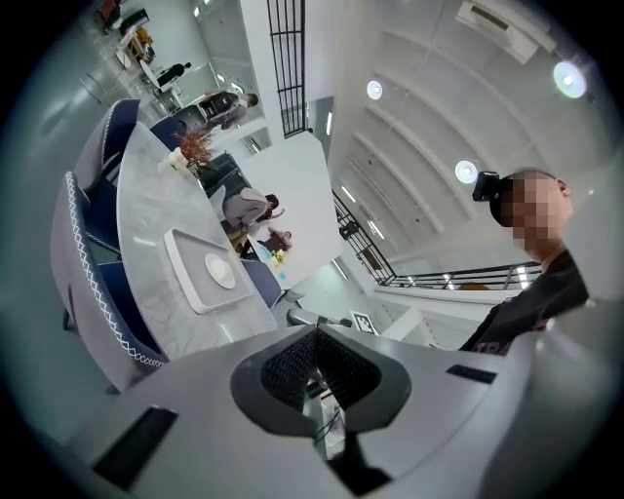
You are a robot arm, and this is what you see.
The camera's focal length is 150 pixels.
Point (284, 281) nearer to the lens than point (226, 180)? (Y/N)
Y

How far are point (312, 121) and point (226, 180) from each other (feet)? A rough figure will do.
12

Depth estimate for point (219, 214), please. Use feet. A rough figure will do.
5

